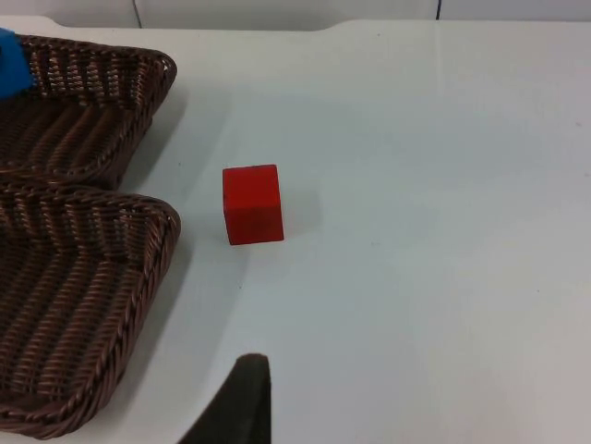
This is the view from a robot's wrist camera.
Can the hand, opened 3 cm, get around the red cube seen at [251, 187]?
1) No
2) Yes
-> 1
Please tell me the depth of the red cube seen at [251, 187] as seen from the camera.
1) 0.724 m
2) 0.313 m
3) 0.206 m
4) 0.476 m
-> 4
